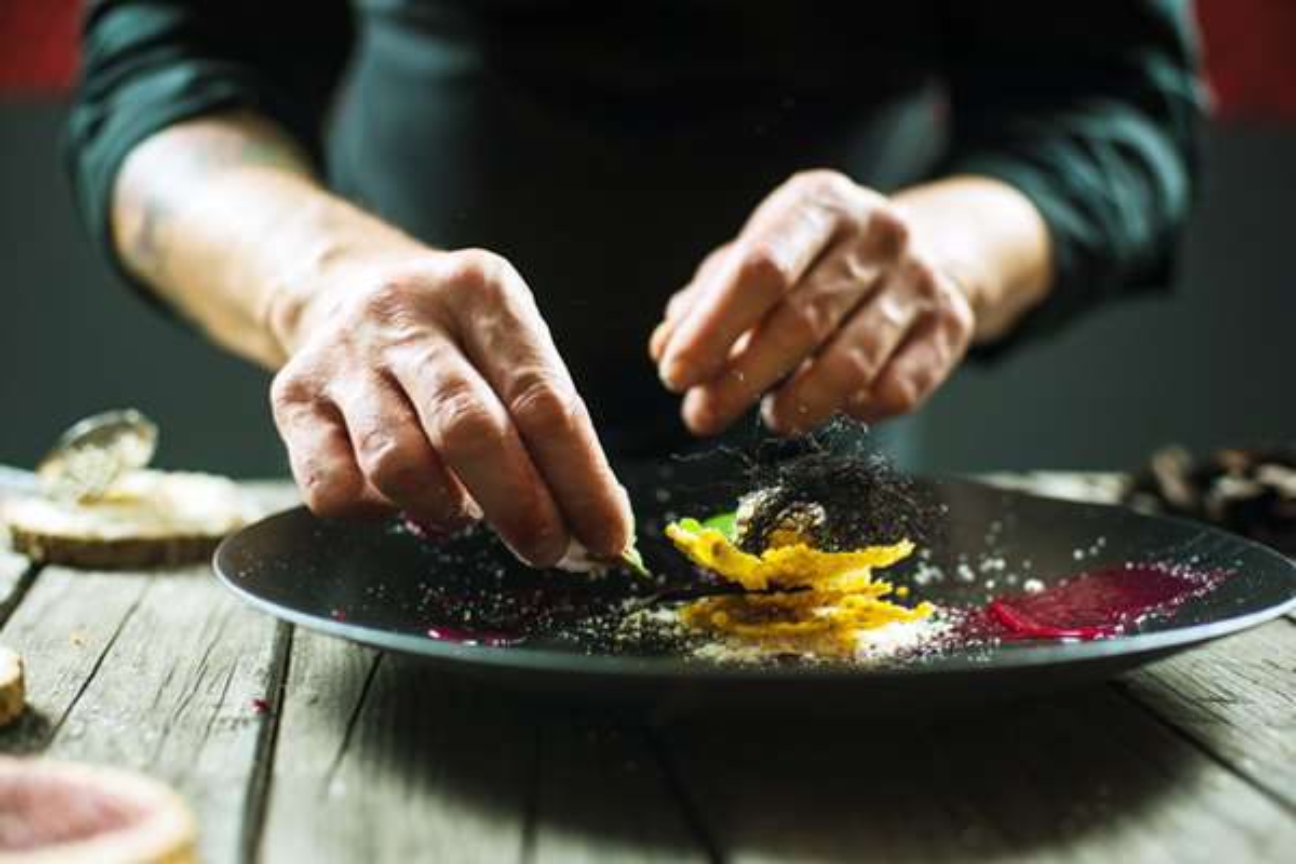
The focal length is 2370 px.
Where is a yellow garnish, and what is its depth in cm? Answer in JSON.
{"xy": [795, 590], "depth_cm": 69.1}
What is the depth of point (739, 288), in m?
0.79
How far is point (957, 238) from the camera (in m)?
0.96
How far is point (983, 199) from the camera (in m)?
1.00
